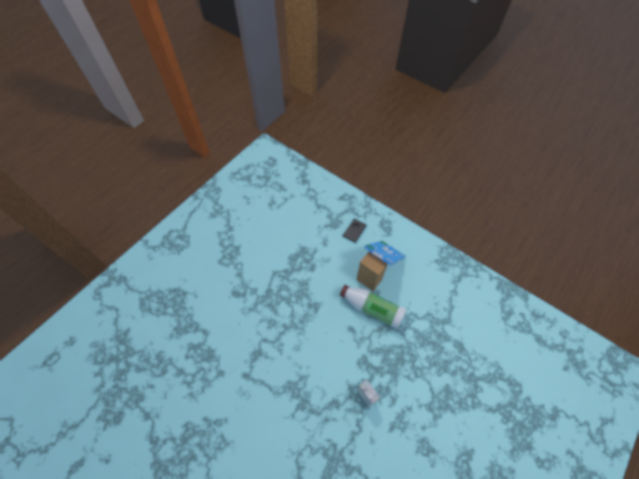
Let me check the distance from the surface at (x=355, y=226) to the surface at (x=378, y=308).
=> 244mm
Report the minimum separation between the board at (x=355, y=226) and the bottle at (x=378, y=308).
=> 127mm
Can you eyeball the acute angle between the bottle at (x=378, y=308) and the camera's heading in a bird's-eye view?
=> 63 degrees
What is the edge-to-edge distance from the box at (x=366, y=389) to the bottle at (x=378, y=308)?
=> 136mm
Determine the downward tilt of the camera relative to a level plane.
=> 60 degrees
